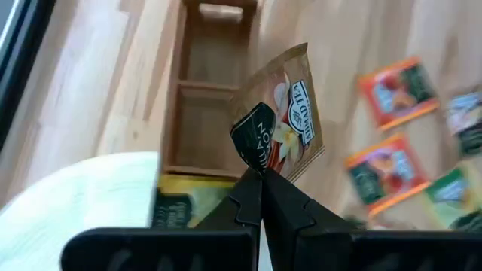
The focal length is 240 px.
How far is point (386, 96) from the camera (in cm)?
27.4
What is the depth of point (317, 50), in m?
0.282
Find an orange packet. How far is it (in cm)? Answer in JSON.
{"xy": [397, 90], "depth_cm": 27.6}
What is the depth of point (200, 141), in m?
0.258
